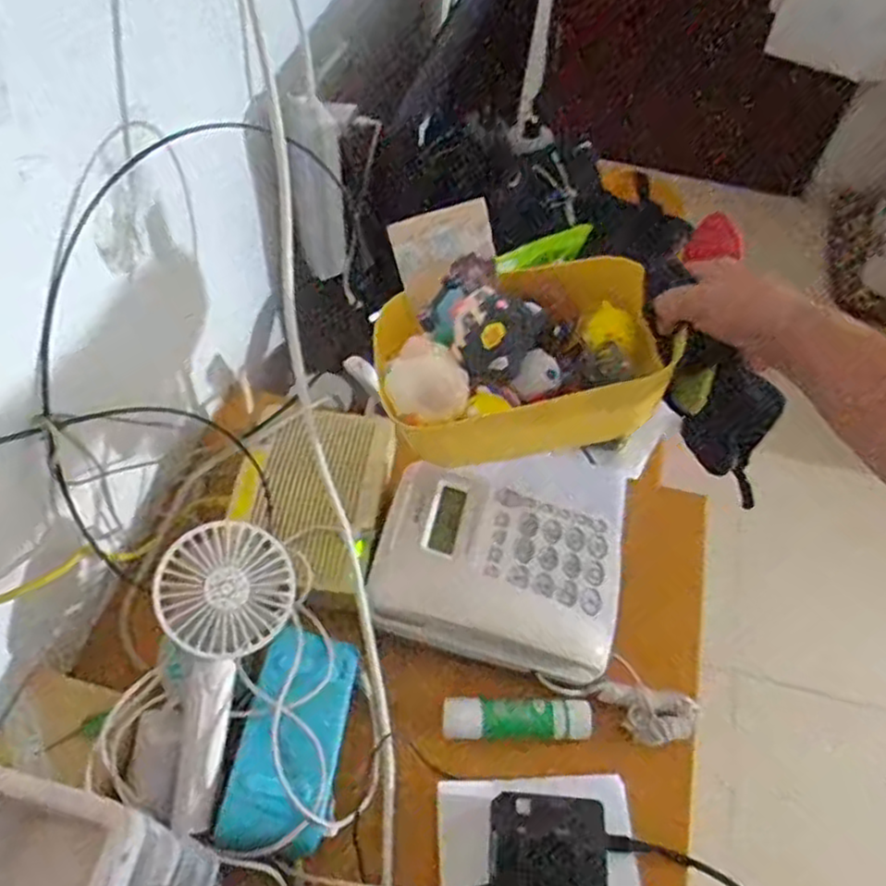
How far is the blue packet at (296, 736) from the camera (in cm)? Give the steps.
Opposite edges: (315, 633), (248, 852)
Actual size across the view ~ 15.9 cm
Apparent size = sqrt((315 - 248)**2 + (852 - 633)**2) = 229 px
Focal length ~ 730 px
Distance = focal length * actual size / apparent size = 730 * 15.9 / 229 = 50.7 cm
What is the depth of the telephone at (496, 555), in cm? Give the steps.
Opposite edges: (370, 569), (622, 569)
Actual size across the view ~ 21.3 cm
Apparent size = 622 - 370 = 252 px
Distance = focal length * actual size / apparent size = 730 * 21.3 / 252 = 61.7 cm
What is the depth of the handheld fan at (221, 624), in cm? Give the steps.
Opposite edges: (280, 542), (171, 825)
Actual size across the view ~ 20.8 cm
Apparent size = sqrt((280 - 171)**2 + (825 - 542)**2) = 303 px
Distance = focal length * actual size / apparent size = 730 * 20.8 / 303 = 50.1 cm
